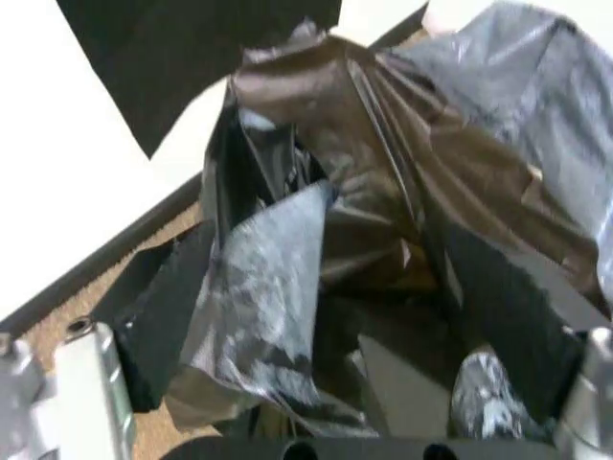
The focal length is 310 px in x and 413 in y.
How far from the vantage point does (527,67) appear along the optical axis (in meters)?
0.180

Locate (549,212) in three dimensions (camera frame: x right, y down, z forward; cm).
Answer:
(13.5, -0.8, 17.2)

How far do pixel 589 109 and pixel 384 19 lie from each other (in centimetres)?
54.4

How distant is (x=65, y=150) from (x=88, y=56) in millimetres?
123

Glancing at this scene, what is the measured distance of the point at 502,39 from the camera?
0.609ft

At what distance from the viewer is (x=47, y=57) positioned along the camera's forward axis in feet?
0.897

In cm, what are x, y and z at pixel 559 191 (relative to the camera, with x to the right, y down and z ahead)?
(13.8, -1.7, 16.9)

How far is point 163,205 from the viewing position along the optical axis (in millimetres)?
521

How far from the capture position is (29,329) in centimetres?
47.7

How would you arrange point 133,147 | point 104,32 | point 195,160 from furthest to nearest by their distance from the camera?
point 195,160, point 133,147, point 104,32

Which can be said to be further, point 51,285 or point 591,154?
point 51,285

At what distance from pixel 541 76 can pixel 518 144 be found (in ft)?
0.096

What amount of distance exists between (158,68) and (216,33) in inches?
2.80

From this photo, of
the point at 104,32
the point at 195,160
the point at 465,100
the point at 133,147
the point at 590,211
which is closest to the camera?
the point at 590,211

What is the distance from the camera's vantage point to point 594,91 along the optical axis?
15.9cm

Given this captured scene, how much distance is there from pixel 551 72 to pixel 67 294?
2.046ft

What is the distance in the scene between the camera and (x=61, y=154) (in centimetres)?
34.0

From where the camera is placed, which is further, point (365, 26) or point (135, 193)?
point (365, 26)

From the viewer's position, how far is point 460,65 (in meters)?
0.201

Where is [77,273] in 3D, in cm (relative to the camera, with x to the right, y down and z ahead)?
(-35.7, 4.8, 47.7)

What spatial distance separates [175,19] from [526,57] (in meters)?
0.295

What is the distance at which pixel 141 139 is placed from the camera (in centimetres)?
35.6

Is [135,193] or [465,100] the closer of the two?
[465,100]
